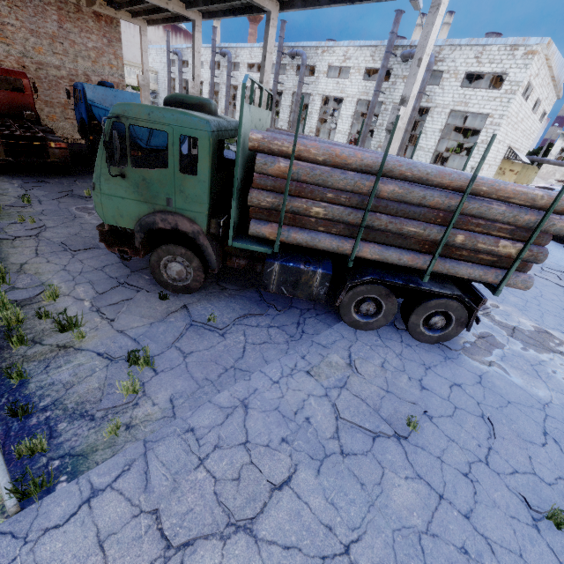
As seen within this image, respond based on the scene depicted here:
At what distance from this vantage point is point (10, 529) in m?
2.77

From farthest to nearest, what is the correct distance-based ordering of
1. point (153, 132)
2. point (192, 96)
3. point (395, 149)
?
point (153, 132), point (395, 149), point (192, 96)

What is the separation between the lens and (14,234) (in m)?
7.50

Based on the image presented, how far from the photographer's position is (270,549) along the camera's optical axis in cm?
298

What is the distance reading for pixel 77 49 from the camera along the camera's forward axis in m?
17.8

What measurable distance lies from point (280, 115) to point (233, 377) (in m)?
37.5

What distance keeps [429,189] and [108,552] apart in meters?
6.35

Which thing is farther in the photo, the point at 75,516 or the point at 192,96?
the point at 192,96

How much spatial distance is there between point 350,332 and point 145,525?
4803 millimetres

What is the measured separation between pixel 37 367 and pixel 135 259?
3.73 meters

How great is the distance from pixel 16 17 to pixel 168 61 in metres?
39.1

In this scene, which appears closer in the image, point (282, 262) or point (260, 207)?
point (260, 207)

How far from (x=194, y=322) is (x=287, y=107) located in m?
35.7

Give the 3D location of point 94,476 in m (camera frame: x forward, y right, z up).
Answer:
(3.26, -2.17, -2.25)

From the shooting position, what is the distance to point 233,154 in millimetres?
28625

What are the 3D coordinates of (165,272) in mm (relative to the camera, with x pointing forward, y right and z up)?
(6371, -2638, 209)

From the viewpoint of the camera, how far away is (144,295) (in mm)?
6191

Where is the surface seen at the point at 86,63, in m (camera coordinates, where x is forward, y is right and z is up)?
(18.38, -12.72, 14.21)

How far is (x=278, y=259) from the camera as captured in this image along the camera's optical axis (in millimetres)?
5707

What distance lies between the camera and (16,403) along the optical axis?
3.56m

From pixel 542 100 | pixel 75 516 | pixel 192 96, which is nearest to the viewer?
pixel 75 516

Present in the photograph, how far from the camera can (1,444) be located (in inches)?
133
